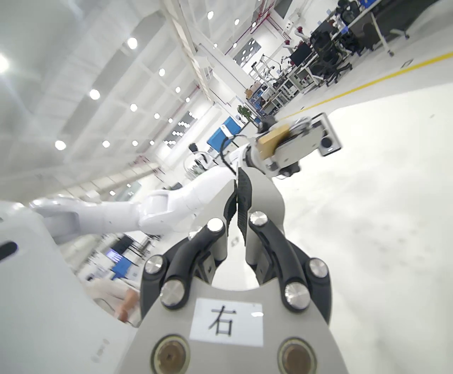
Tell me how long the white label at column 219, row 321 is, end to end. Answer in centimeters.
2.7 centimeters
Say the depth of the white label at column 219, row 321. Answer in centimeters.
6.2 centimeters
